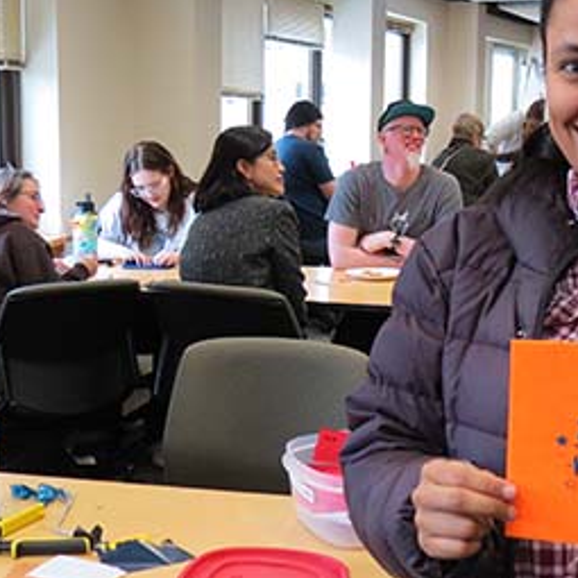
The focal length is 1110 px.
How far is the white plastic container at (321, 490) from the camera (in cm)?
181.9
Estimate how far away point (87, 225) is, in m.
4.88
